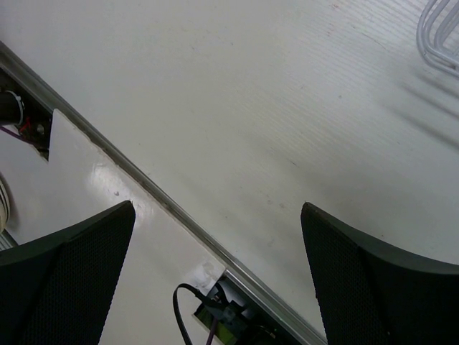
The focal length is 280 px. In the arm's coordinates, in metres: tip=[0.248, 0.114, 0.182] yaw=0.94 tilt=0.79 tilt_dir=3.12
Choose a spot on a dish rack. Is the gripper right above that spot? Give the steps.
Dish rack: at (437, 37)
Where the gripper would land: (307, 155)
Error right in the image ≈ 0.095 m
Error up in the image ≈ 0.103 m
Image right, in the arm's axes = (cos(yaw), sin(yaw)) = (cos(0.94), sin(0.94)) = (0.590, 0.808)
Image up, in the arm's axes = (-sin(yaw), cos(yaw)) = (-0.808, 0.590)
Move = error right × image right + error up × image up = 0.095 × (0.590, 0.808) + 0.103 × (-0.808, 0.590) = (-0.027, 0.138) m
New position = tip + move = (0.248, 0.114) + (-0.027, 0.138) = (0.221, 0.252) m
Distance to move = √((-0.027)² + 0.138²) = 0.141 m
Lined up (within 0.02 m)? 0.141 ≥ 0.02, so no
